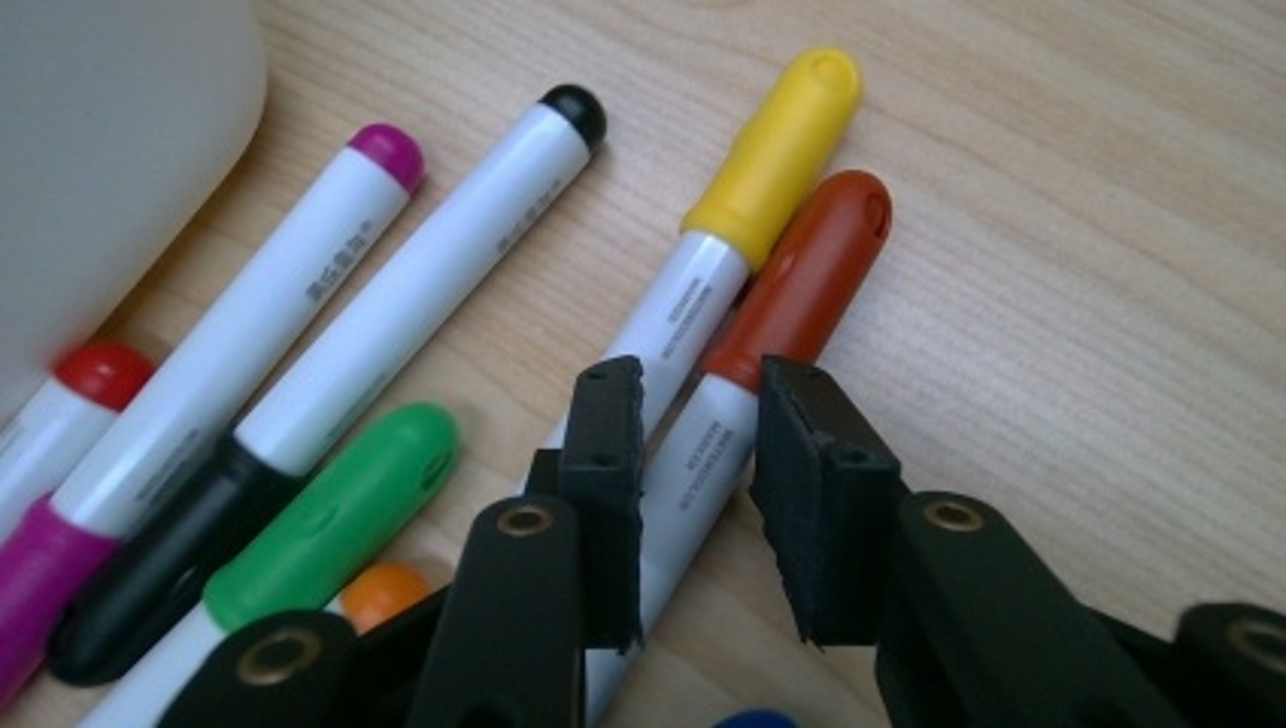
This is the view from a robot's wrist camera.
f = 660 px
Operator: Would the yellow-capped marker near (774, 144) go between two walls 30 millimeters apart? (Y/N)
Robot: Y
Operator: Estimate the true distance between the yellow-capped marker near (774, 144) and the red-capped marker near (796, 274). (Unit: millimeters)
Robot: They're about 25 millimeters apart.
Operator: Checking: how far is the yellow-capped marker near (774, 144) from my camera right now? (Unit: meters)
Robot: 0.120 meters.
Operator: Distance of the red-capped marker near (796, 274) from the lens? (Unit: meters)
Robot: About 0.115 meters from the camera.
